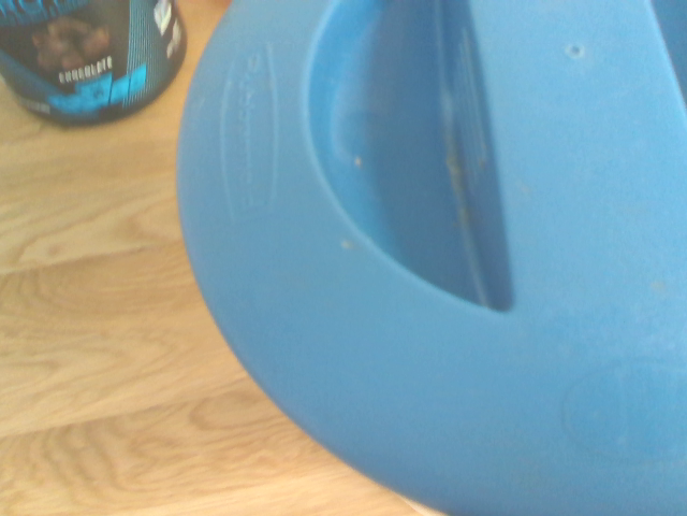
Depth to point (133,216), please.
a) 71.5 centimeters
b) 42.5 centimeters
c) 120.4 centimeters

b

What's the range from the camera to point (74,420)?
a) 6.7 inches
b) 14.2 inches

b

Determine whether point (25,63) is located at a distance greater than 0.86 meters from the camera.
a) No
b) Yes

a

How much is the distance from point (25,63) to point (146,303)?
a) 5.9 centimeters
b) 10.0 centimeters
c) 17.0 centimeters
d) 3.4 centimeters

c

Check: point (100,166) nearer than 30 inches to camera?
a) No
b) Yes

b

